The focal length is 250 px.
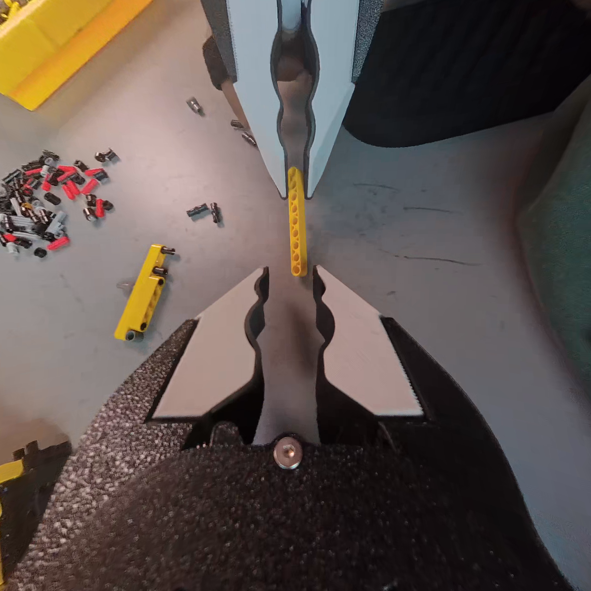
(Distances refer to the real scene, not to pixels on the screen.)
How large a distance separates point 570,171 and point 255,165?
0.616ft

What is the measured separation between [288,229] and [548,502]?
20.3 centimetres

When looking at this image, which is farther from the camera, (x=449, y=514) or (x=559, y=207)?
(x=559, y=207)

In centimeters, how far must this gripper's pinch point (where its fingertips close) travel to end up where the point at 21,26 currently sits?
31.7

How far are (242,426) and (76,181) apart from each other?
0.245 m

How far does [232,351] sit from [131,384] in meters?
0.029

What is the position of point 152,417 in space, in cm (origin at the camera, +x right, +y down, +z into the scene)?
(-3.6, 3.1, 6.2)

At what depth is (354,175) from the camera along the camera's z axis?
186 millimetres

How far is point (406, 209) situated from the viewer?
17.2 centimetres

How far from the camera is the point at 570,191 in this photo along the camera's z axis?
0.119 m

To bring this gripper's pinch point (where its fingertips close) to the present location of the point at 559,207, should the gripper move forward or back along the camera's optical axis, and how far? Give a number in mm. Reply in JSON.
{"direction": "back", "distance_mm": 30}

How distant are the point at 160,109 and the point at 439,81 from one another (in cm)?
23.5

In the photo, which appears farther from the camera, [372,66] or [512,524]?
[372,66]

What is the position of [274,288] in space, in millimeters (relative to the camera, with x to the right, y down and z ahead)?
(-14, -5, 168)

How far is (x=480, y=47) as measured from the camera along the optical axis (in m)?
0.178

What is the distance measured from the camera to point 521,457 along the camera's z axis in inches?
4.93

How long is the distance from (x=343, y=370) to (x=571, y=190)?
0.145 meters

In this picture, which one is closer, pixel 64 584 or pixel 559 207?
pixel 64 584

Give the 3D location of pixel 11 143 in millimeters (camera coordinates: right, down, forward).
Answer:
(-279, -149, 243)

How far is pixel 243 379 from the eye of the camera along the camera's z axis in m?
0.072

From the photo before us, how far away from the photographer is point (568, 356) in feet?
0.419

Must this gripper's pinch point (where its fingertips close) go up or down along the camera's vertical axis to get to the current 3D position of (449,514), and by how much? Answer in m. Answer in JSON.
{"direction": "down", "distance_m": 0.053}

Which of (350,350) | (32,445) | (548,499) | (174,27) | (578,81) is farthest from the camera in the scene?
(174,27)

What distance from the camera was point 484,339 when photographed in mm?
143

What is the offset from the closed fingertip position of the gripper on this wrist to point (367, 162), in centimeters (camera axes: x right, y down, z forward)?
(5.4, -8.6, 3.5)

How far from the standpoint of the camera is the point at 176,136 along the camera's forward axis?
0.220 metres

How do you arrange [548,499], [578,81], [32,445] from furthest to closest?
1. [578,81]
2. [32,445]
3. [548,499]
